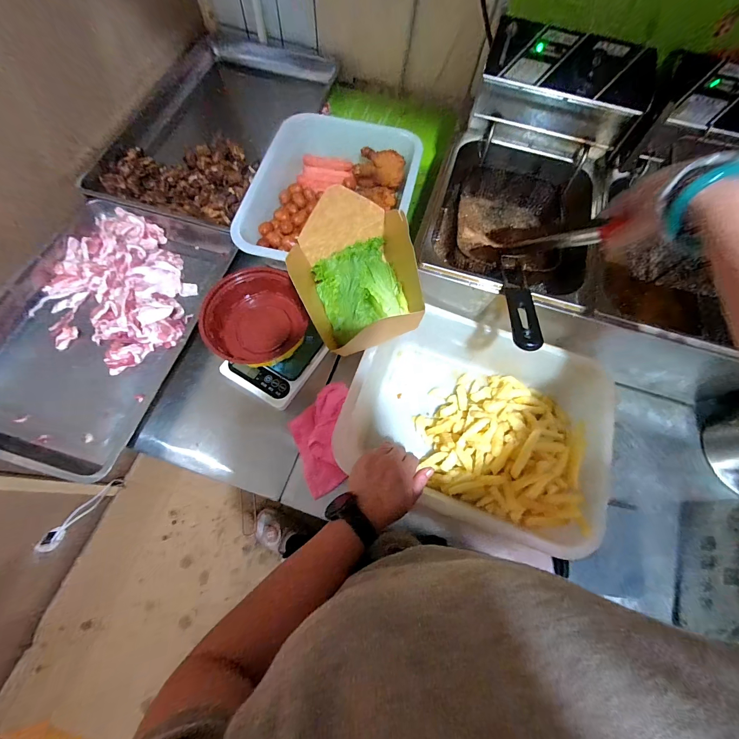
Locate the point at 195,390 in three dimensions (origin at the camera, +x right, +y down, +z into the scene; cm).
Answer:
(-30.8, 3.8, 60.4)

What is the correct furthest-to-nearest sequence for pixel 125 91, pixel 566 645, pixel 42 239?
pixel 125 91
pixel 42 239
pixel 566 645

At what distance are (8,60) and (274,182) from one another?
18.55 inches

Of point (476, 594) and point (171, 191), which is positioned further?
point (171, 191)

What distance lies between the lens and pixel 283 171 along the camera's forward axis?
2.316 ft

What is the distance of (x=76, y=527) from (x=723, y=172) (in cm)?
152.1

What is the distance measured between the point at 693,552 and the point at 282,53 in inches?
54.01

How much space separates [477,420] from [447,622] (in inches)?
13.83

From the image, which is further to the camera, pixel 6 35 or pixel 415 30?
pixel 415 30

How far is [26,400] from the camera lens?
616 mm

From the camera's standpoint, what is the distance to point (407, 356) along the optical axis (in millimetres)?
629

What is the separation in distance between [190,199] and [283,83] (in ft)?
1.727

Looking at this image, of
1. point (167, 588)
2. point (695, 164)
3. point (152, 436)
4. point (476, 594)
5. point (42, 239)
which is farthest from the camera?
point (167, 588)

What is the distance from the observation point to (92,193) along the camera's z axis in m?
0.690

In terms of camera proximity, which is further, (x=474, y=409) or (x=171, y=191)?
(x=171, y=191)

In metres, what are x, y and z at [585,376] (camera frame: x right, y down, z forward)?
(0.341, 0.012, 0.541)

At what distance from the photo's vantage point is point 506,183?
2.180 feet

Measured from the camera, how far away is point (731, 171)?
1.017 feet

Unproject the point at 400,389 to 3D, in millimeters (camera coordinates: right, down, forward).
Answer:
(55, 36, 607)

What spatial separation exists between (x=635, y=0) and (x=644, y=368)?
2.096 ft

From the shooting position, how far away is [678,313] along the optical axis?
1.669ft

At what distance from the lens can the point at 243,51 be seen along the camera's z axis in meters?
0.899

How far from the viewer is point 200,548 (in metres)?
1.256
